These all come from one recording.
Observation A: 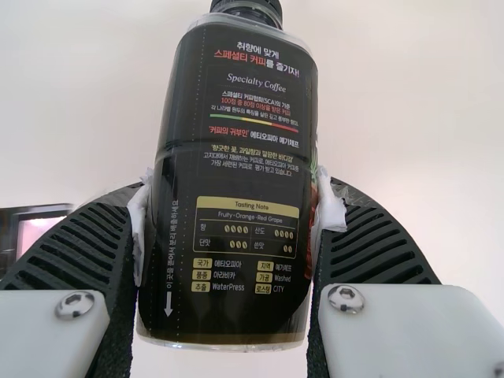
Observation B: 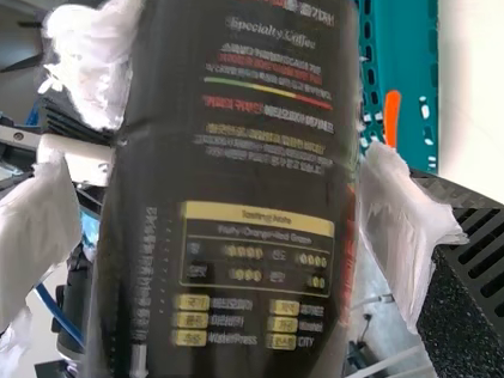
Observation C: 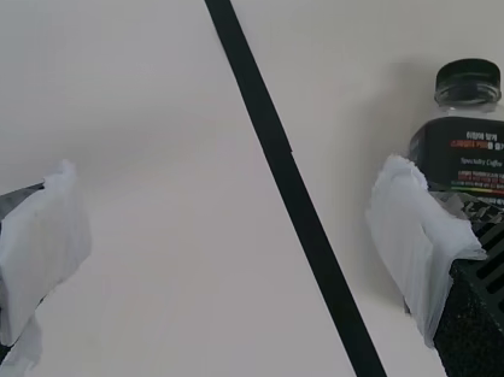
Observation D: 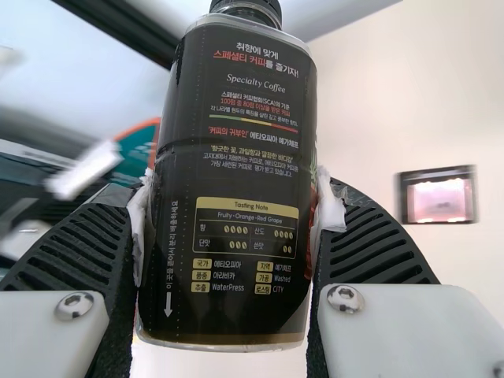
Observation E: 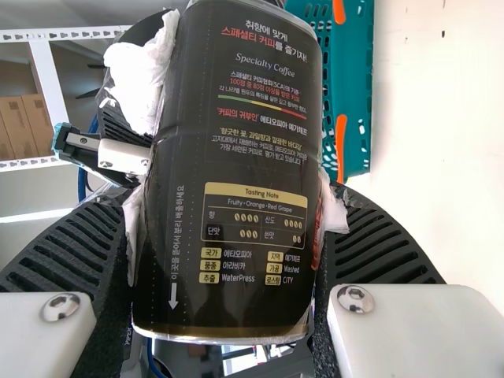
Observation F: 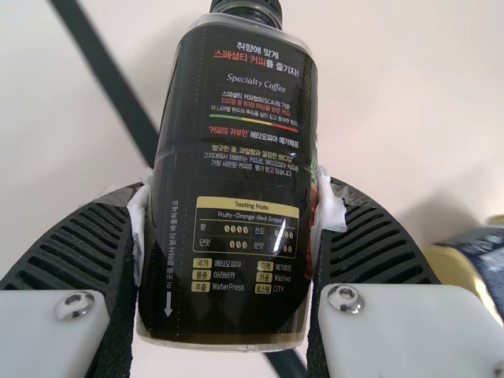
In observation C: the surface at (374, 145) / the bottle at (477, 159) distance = 9 cm
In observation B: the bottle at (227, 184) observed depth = 9 cm
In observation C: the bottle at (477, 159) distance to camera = 27 cm
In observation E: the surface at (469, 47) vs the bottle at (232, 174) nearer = the bottle at (232, 174)
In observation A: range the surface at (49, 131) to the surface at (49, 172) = 3 cm
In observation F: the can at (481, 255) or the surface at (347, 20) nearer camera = the can at (481, 255)
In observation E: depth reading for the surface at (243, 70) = 9 cm
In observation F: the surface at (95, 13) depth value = 24 cm
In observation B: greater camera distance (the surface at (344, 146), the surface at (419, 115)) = the surface at (419, 115)
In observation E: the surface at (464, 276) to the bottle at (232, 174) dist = 38 cm
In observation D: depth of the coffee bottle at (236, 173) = 9 cm
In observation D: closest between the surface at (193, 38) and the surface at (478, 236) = the surface at (193, 38)
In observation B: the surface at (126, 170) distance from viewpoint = 9 cm
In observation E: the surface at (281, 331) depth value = 9 cm
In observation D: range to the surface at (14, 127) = 107 cm
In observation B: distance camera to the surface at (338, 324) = 10 cm
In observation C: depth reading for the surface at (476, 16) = 37 cm
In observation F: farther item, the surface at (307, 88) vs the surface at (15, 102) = the surface at (15, 102)
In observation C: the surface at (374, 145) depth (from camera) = 35 cm
